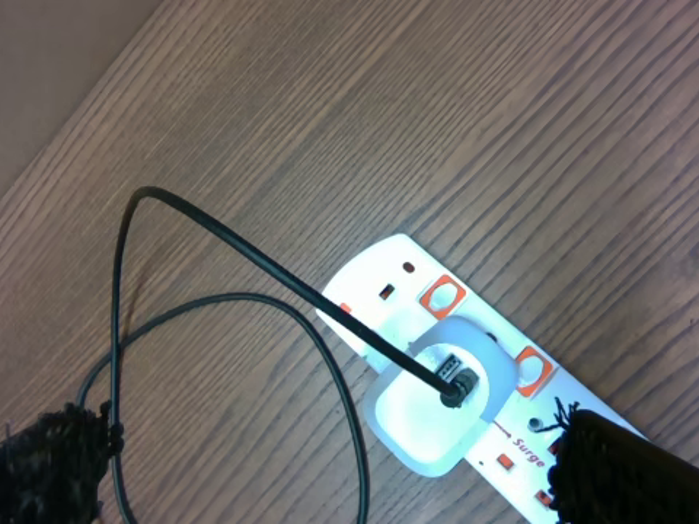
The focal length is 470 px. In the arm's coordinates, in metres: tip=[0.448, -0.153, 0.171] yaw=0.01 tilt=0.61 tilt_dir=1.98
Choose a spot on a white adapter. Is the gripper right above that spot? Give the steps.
White adapter: pixel (423, 427)
Spot straight below the gripper: (408, 373)
Offset right in the image ≈ 0.006 m
Offset up in the image ≈ -0.022 m
Image right, in the arm's axes = (cos(yaw), sin(yaw)) = (cos(0.01), sin(0.01)) = (1.000, 0.010)
Image up, in the arm's axes = (-sin(yaw), cos(yaw)) = (-0.010, 1.000)
Move = offset right × image right + offset up × image up = 0.006 × (1.000, 0.010) + (-0.022) × (-0.010, 1.000) = (0.006, -0.022) m
Goal = tip + move = (0.448, -0.153) + (0.006, -0.022) = (0.454, -0.175) m
Length of the move = √(0.006² + (-0.022)²) = 0.023 m
Lined up (within 0.02 m)? 0.023 ≥ 0.02, so no
